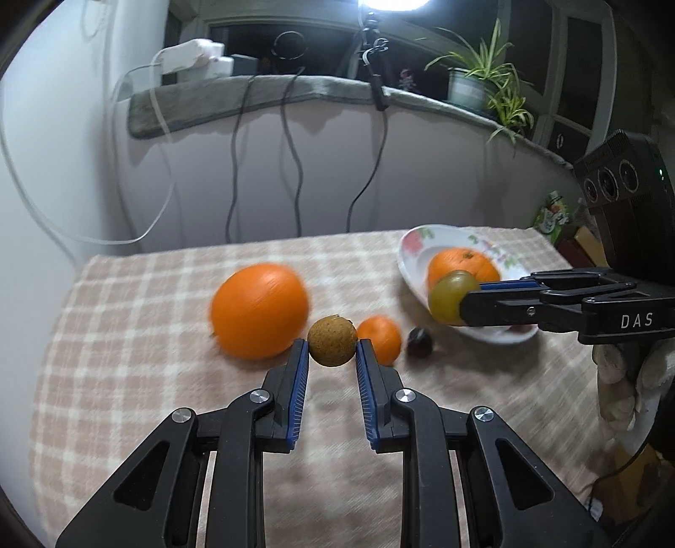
In a frame centered on the small brown round fruit at (x=332, y=340) with image x pointing right, is the x coordinate of the potted plant negative or positive?
Answer: Positive.
To centre the checked cloth at (x=169, y=336), which direction would be counterproductive to pan, left or right?
Answer: Right.
Should someone behind the camera, looking the same way, grab the potted plant with their left or right hand if they want to reach across their body?
Answer: Left.
Making a collage where they overlap and the real depth order is kept, which of the small brown round fruit at (x=332, y=340) or the dark small fruit at (x=419, y=342) goes in front?
Answer: The small brown round fruit.
